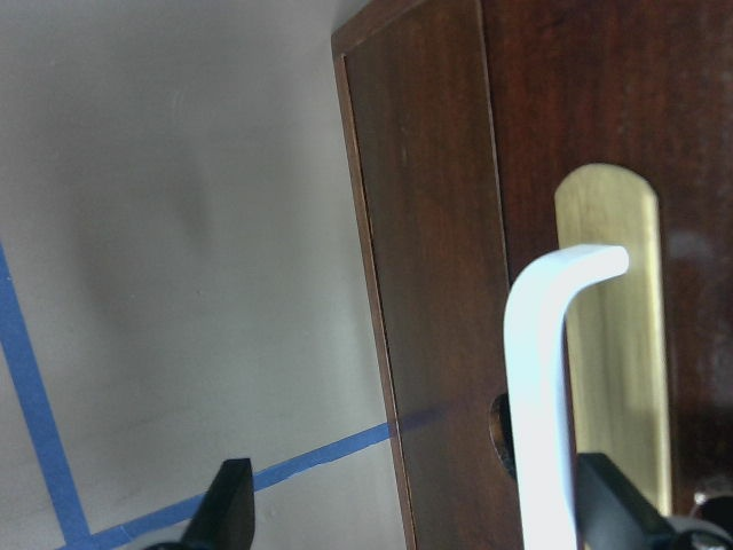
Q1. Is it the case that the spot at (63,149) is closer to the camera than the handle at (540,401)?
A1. no

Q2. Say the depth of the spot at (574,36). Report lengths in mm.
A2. 138 mm

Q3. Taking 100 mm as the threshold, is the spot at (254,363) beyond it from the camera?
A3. yes

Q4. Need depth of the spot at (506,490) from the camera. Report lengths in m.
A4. 0.213 m

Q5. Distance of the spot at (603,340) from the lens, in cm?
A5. 14.6 cm

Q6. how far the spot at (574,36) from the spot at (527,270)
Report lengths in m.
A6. 0.063 m

